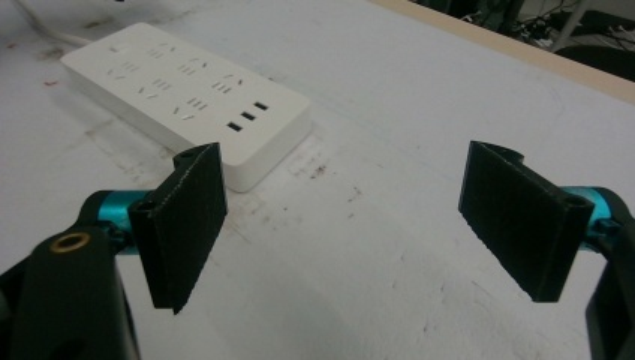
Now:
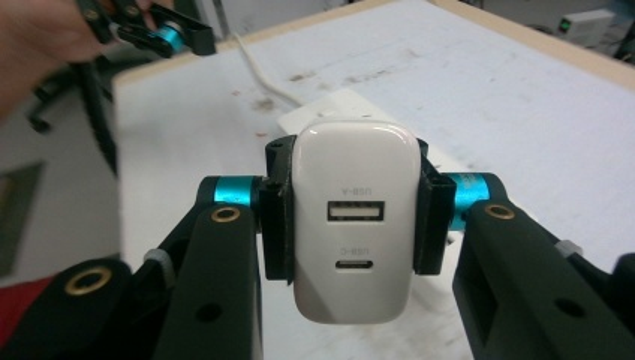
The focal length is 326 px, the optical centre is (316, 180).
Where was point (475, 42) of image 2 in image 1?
out of view
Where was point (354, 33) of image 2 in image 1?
out of view
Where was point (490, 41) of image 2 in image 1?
out of view
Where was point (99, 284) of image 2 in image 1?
on the gripper
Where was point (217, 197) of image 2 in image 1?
on the gripper
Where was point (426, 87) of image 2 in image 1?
[230, 21]
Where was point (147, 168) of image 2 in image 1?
out of view
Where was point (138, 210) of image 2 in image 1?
out of view
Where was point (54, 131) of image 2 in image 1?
out of view
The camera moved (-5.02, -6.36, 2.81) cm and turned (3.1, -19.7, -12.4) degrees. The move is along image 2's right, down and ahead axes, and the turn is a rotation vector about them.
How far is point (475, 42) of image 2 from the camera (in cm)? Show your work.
In image 1: out of view, so can't triangulate
Estimated depth ≈ 42.4 cm
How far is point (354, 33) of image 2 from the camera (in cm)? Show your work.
In image 1: out of view, so can't triangulate
Estimated depth ≈ 47.9 cm
